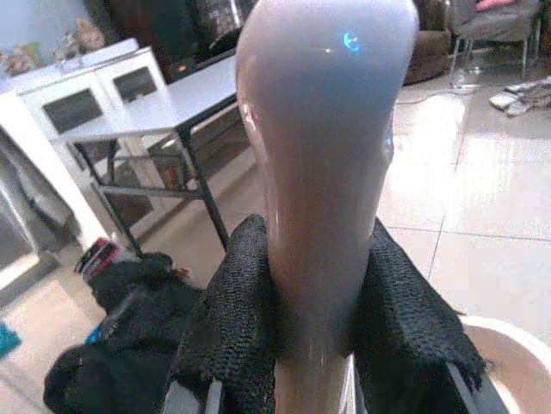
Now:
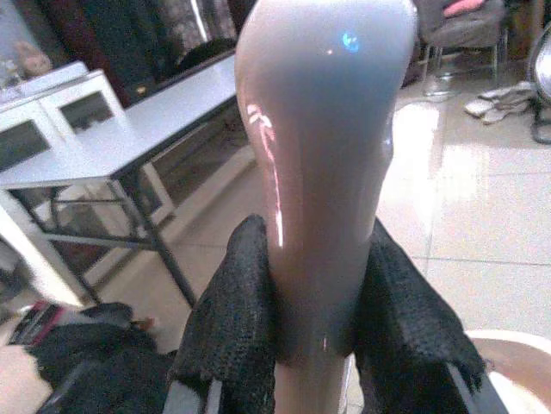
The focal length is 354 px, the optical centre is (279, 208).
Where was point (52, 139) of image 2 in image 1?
[106, 107]
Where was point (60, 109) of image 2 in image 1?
[113, 80]
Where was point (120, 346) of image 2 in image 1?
[164, 284]
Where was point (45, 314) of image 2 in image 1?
[102, 251]
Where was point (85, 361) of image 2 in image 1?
[136, 291]
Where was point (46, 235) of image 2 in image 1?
[102, 188]
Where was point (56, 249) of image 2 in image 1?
[108, 201]
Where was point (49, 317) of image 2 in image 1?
[106, 254]
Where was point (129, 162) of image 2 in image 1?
[189, 119]
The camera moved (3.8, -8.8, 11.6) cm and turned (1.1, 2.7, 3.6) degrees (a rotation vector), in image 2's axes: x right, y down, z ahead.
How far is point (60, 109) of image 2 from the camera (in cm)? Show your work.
Same point in image 1: (113, 80)
Lens distortion: small
Without the rotation = (113, 80) rotated by (-1.1, -2.7, -3.6) degrees = (86, 96)
Disparity in x = 86 - 60 = 26 px
Pixels from centre = 86 - 279 = -193 px
Depth = (focal length · move right - pixels from centre · move ahead) / disparity = (354 · 3.8 - (-193) · 11.6) / 26 = (1345.2 - (-2238.8)) / 26 = 3584 / 26 = 137.8 cm
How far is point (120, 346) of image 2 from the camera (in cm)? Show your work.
Same point in image 1: (164, 284)
Lens distortion: small
Without the rotation = (164, 284) rotated by (-1.1, -2.7, -3.6) degrees = (150, 300)
Disparity in y = 300 - 346 = -46 px
Pixels from centre = 300 - 208 = 92 px
Depth = (focal length · move down - pixels from centre · move ahead) / disparity = (354 · (-8.8) - 92 · 11.6) / (-46) = (-3115.2 - 1067.2) / (-46) = -4182.4 / (-46) = 90.9 cm
